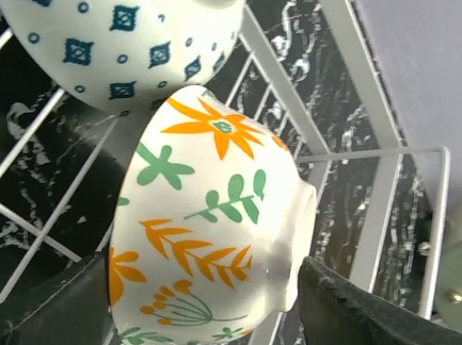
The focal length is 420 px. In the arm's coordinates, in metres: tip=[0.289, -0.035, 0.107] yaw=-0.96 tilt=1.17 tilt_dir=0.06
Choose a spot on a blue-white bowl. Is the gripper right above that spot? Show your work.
Blue-white bowl: pixel (114, 28)
Spot straight below the gripper: (202, 264)
Error right in the picture: about -0.033 m
Error up in the picture: about 0.077 m
Picture right, in the arm's axes = (cos(yaw), sin(yaw)) = (cos(-0.96), sin(-0.96)) = (0.574, -0.819)
Picture up, in the arm's axes = (-sin(yaw), cos(yaw)) = (0.819, 0.574)
Move = error right * picture right + error up * picture up = -0.033 * (0.574, -0.819) + 0.077 * (0.819, 0.574) = (0.044, 0.071) m
Goal = tip + move = (0.289, -0.035) + (0.044, 0.071) = (0.333, 0.036) m
Length of the move = sqrt(0.044^2 + 0.071^2) = 0.084 m
Lined up (within 0.02 m)? 0.084 >= 0.02, so no
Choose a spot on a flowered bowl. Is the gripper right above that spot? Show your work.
Flowered bowl: pixel (206, 230)
Spot straight below the gripper: (202, 264)
Error right in the picture: about -0.015 m
Error up in the picture: about 0.013 m
Picture right, in the arm's axes = (cos(yaw), sin(yaw)) = (cos(-0.96), sin(-0.96)) = (0.574, -0.819)
Picture up, in the arm's axes = (-sin(yaw), cos(yaw)) = (0.819, 0.574)
Move = error right * picture right + error up * picture up = -0.015 * (0.574, -0.819) + 0.013 * (0.819, 0.574) = (0.002, 0.020) m
Goal = tip + move = (0.289, -0.035) + (0.002, 0.020) = (0.291, -0.015) m
Length of the move = sqrt(0.002^2 + 0.020^2) = 0.02010 m
Lined up (within 0.02 m)? 0.02010 >= 0.02, so no
